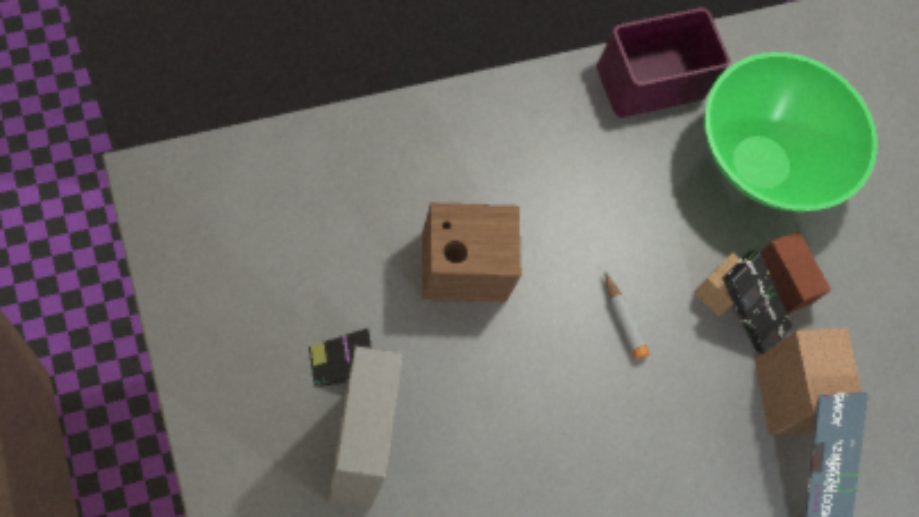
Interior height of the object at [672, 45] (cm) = 7 centimeters
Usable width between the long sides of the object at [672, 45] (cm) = 7 centimeters
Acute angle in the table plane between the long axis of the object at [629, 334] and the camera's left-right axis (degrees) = 69 deg
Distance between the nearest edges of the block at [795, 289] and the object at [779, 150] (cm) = 2 centimeters
